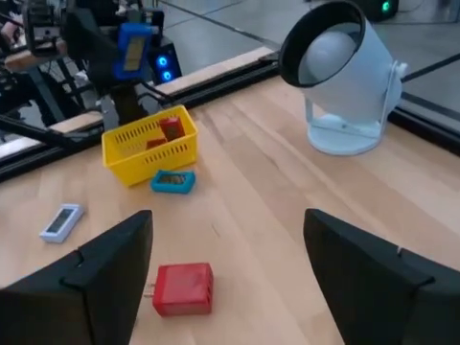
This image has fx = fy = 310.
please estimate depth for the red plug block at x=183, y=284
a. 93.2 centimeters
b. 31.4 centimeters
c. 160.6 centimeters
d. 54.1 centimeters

b.

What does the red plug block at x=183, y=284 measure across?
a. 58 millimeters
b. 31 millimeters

a.

